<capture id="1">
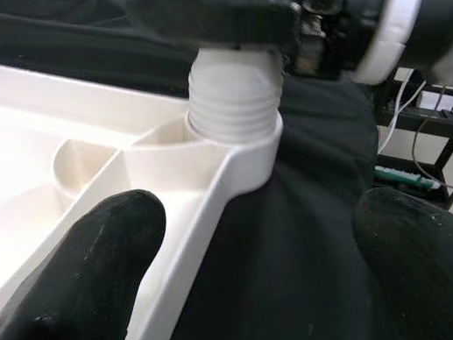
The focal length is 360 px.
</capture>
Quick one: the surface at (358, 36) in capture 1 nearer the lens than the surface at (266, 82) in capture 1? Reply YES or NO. YES.
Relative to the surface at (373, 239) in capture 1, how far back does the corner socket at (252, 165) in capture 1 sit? Approximately 0.115 m.
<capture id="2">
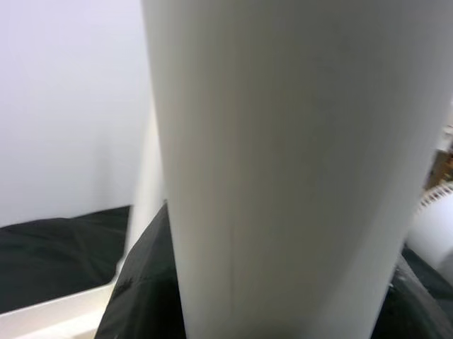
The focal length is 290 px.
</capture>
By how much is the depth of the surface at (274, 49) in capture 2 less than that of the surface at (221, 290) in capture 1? 0.121 m.
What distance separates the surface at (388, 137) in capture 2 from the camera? Approximately 0.049 m.
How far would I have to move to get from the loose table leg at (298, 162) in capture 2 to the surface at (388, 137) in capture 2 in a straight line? Approximately 0.016 m.
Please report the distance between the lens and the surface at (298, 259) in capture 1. Approximately 0.180 m.
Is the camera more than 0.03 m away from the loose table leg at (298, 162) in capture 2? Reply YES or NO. YES.
